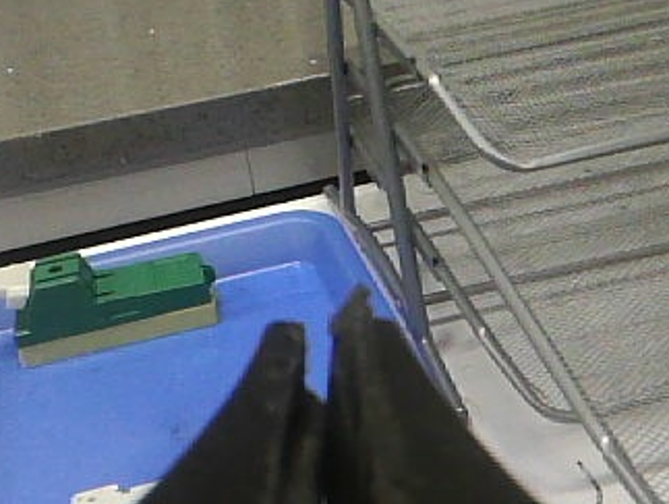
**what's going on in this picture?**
a dark gripper is reaching over a shallow plastic container with a blocky object in it, beside a metal mesh rack.

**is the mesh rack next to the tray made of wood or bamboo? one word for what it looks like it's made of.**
metal

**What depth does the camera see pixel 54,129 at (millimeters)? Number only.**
698

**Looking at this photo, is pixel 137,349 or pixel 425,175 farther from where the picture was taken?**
pixel 137,349

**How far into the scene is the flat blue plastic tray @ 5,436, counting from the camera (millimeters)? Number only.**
561

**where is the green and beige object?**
it's in the blue tray.

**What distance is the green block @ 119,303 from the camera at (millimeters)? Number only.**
612

